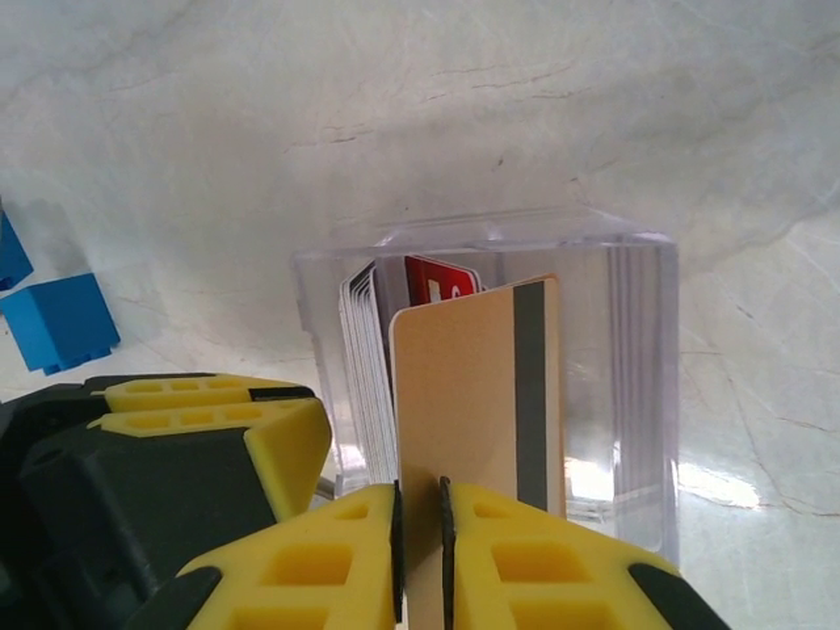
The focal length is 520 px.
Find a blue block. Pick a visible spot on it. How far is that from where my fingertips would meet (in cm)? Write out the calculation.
Where the fingertips would meet: at (422, 511), depth ≈ 9.3 cm
Blue block: at (59, 320), depth ≈ 24.6 cm
Forward = object depth − fingertip depth = 24.6 − 9.3 = 15.3 cm
Right of the fingertips ≈ -17.2 cm
Down from the fingertips ≈ -3.3 cm
Straight-line distance = √(forward² + right² + down²) = √(15.3² + (-17.2)² + (-3.3)²) = 23.3 cm
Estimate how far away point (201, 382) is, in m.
0.170
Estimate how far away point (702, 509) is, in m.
0.162
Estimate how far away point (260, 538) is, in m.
0.070
